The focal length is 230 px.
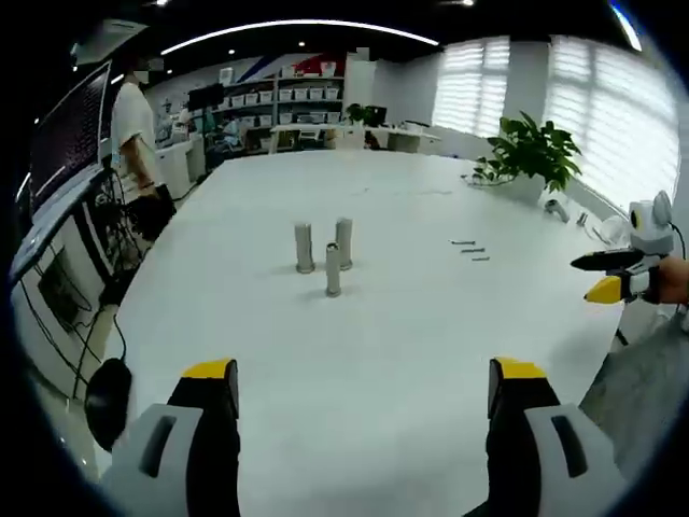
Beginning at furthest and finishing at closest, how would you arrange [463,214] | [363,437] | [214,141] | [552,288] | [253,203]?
[214,141] > [463,214] > [253,203] > [552,288] > [363,437]

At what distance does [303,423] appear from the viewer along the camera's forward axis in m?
0.14

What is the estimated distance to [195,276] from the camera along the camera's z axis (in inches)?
10.04

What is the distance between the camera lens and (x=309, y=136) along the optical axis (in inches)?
157.91

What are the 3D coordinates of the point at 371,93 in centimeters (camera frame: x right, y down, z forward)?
(29.2, -394.5, 421.8)

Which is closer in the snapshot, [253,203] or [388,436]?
[388,436]

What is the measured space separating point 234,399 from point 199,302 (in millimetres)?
202

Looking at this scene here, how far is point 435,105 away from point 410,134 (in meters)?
1.32

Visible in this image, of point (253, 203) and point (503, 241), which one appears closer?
point (503, 241)

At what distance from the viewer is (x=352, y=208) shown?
447 mm

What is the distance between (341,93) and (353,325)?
548.3 cm

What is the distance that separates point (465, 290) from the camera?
27.7cm

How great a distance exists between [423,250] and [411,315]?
0.14 m

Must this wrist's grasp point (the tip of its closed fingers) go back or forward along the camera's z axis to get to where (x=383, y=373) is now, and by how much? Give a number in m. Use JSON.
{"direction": "forward", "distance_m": 0.068}

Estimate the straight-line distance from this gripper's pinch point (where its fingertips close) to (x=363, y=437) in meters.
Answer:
0.08

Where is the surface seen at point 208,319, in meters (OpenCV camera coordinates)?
(-0.166, 0.062, 0.206)

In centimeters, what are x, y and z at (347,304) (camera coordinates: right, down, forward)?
(-1.3, 4.5, 24.7)

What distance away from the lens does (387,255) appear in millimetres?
325

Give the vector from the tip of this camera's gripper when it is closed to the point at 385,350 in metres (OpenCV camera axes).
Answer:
(0.022, 0.024, 0.087)

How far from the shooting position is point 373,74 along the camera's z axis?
3952 millimetres

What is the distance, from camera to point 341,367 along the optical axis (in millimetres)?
185

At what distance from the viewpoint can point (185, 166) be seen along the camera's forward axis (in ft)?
7.83

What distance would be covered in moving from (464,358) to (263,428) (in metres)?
0.19

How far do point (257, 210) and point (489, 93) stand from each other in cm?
354.5

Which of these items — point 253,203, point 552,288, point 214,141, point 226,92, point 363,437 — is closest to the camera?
point 363,437

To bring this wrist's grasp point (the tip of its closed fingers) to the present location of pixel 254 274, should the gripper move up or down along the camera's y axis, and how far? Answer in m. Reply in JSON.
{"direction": "up", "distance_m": 0.044}

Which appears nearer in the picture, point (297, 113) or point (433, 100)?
point (433, 100)
